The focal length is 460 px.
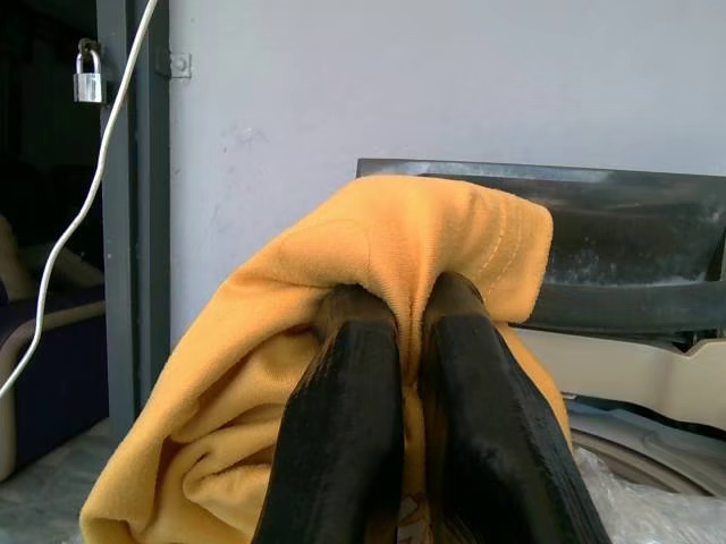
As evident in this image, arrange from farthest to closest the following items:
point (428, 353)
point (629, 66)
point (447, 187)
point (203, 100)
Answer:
point (203, 100) > point (629, 66) > point (447, 187) > point (428, 353)

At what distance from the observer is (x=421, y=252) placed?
0.270 feet

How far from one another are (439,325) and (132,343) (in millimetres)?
807

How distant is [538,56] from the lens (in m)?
0.643

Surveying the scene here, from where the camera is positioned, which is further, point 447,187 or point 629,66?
point 629,66

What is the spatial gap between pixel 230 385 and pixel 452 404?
0.048 metres

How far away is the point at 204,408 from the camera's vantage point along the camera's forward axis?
3.59 inches

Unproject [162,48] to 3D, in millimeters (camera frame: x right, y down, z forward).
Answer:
(-332, -356, 764)

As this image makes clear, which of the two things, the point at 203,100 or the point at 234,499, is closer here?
the point at 234,499

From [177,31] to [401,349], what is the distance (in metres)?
0.857

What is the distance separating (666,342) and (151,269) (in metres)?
0.706

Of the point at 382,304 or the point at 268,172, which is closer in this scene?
the point at 382,304

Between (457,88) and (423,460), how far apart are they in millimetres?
681

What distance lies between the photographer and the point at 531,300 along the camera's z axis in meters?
0.111

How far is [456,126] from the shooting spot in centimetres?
68.3

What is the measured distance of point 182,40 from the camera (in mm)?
767

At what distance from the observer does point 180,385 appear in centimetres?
8.8

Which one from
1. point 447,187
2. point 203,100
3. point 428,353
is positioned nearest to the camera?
point 428,353

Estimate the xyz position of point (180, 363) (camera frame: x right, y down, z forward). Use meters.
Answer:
(-0.036, 0.019, 0.091)

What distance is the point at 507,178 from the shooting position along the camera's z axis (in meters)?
0.508

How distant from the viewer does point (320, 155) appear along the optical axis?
0.735m

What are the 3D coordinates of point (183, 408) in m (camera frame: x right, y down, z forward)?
(-0.034, 0.027, 0.088)

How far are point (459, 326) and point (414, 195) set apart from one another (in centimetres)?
3.2
